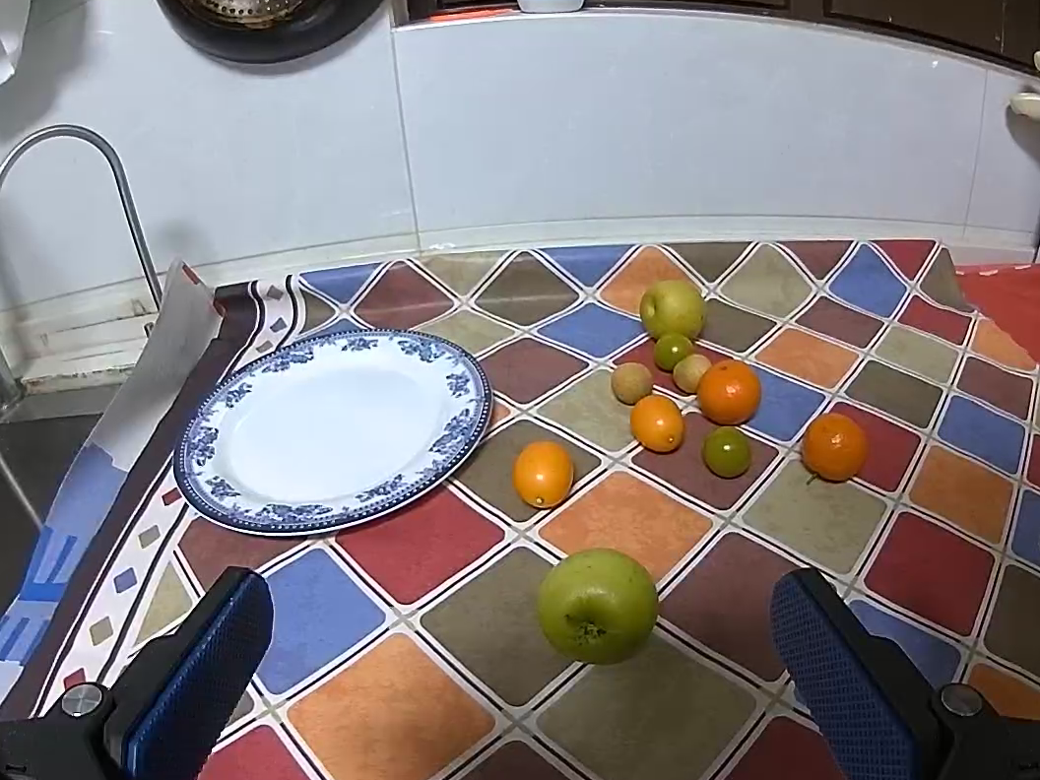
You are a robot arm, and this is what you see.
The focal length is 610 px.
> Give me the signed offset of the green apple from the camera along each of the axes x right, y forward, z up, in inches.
(1.2, 8.8, -3.1)
